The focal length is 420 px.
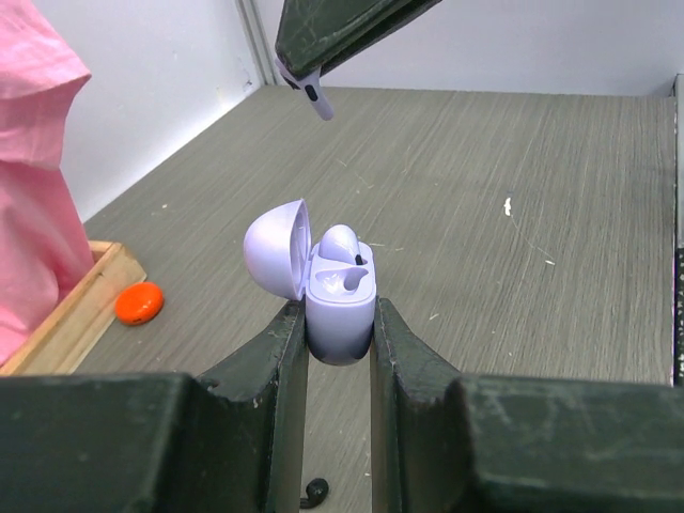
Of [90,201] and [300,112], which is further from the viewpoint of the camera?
[300,112]

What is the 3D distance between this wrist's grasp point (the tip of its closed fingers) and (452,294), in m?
0.258

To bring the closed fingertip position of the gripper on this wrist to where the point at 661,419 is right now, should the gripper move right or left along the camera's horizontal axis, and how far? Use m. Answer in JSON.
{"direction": "right", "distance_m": 0.028}

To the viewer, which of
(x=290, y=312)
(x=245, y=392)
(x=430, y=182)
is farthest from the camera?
(x=430, y=182)

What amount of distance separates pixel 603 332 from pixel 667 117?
14.53 inches

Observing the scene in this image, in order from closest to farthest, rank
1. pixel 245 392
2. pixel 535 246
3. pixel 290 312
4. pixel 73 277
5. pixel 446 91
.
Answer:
pixel 245 392
pixel 290 312
pixel 535 246
pixel 73 277
pixel 446 91

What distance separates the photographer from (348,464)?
294 millimetres

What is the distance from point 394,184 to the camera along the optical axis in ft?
1.729

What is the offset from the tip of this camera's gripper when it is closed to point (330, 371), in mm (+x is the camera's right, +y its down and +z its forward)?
(-7, 78, 202)

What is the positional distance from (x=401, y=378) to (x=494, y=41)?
0.706 m

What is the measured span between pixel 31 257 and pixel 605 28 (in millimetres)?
745

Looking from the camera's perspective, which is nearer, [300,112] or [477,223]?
[477,223]

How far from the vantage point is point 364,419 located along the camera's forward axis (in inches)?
12.42

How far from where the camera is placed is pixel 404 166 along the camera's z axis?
0.553m

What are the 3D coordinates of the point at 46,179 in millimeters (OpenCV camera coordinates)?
(-259, -69, 363)

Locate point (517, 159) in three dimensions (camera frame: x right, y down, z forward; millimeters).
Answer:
(217, -121, 516)

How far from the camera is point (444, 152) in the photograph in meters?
0.559

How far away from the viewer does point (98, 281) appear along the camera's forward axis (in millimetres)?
424

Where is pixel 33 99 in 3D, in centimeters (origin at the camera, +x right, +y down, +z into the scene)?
(-21.5, -11.0, 28.8)

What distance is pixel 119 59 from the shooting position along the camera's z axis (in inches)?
24.88

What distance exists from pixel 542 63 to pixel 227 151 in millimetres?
511

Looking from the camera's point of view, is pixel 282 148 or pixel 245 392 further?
pixel 282 148

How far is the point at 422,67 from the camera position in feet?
2.374

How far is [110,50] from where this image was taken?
619mm

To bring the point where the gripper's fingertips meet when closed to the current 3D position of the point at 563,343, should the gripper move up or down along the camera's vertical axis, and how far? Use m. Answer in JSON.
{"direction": "down", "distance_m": 0.051}

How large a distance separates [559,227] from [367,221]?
7.93 inches

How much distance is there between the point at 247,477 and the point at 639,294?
38.8 centimetres
